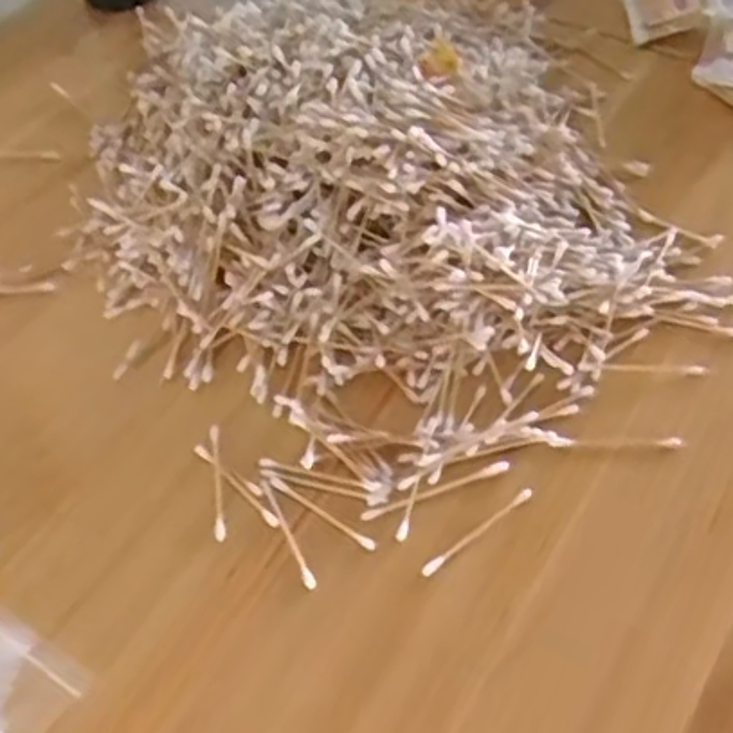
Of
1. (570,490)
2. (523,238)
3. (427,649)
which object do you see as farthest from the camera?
(523,238)

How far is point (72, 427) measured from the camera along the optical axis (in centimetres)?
64.4

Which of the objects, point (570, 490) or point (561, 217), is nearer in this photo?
point (570, 490)

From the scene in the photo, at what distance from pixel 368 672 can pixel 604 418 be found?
0.665 feet

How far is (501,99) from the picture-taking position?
28.65 inches

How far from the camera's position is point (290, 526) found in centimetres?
58.0

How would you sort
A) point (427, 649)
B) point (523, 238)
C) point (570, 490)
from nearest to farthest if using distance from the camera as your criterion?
1. point (427, 649)
2. point (570, 490)
3. point (523, 238)

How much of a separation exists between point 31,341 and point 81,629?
0.215 m

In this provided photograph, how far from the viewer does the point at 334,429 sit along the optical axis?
60.9 cm

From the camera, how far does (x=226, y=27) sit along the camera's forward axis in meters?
0.797

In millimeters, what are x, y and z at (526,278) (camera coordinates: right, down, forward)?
(98, -54, 626)

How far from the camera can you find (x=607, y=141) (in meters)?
0.757

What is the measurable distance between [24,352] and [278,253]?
17.1 cm

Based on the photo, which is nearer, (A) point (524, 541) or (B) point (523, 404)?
(A) point (524, 541)

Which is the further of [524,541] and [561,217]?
[561,217]

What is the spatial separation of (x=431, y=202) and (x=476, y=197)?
31 mm

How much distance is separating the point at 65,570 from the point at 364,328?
0.722 ft

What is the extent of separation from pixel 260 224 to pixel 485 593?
0.291m

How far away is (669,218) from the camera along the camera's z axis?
707mm

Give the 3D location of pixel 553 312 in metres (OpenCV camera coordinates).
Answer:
(0.118, -0.034, 0.642)

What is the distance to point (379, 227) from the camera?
2.252 feet

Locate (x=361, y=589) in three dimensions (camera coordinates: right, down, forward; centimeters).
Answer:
(-0.2, 11.7, 55.0)

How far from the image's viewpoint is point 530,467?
586 millimetres
